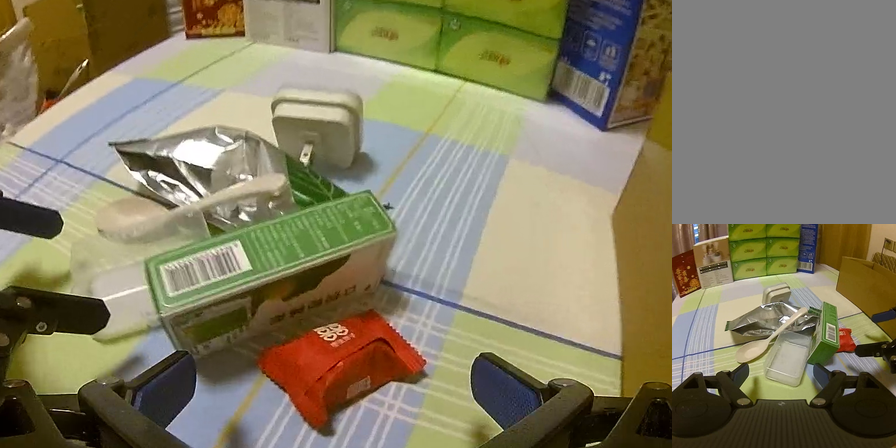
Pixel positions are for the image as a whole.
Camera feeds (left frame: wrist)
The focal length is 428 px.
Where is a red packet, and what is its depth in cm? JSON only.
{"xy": [342, 365], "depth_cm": 17.8}
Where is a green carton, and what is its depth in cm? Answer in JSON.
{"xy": [271, 270], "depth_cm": 17.6}
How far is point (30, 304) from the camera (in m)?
0.135
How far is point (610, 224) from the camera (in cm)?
27.7
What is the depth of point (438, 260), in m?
0.253
